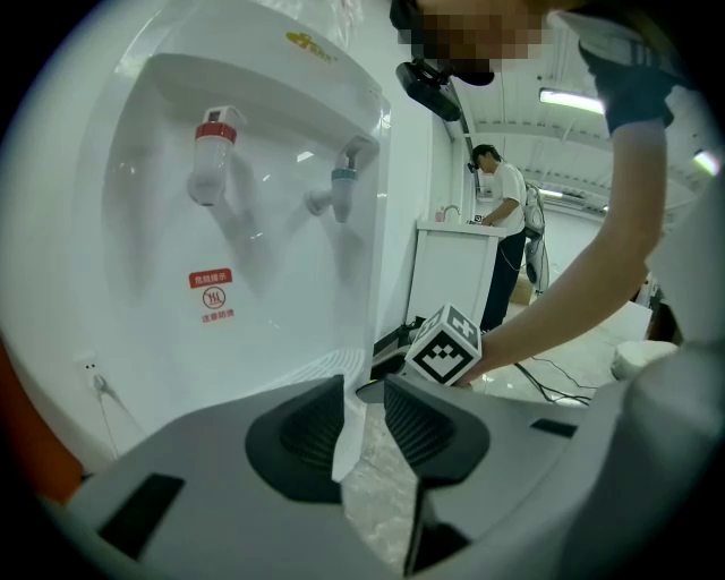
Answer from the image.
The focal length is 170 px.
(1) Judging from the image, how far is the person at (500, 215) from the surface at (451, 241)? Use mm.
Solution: ~523 mm
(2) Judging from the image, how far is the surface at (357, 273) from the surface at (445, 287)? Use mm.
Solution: ~930 mm
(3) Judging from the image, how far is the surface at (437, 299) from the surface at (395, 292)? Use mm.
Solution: ~291 mm
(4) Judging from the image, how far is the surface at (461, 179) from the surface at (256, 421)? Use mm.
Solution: ~3302 mm
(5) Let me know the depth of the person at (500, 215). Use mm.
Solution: ~981 mm
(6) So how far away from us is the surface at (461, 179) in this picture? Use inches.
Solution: ~88.6 in
